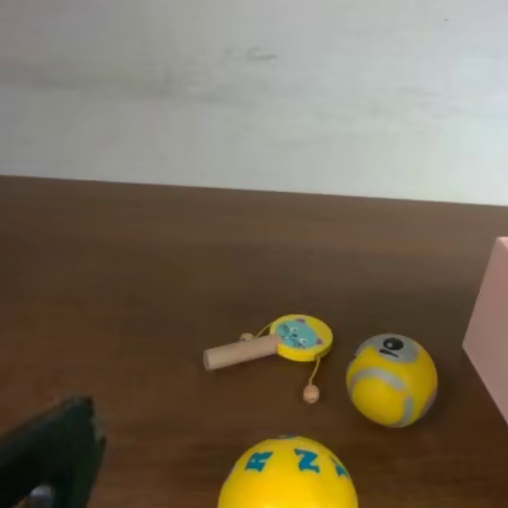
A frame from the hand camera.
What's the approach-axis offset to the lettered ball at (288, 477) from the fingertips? Roughly 6.3 centimeters.
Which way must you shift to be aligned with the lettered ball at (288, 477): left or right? Left.
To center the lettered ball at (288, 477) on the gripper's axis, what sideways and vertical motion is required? Left 1.4 centimeters, then down 10.0 centimeters.
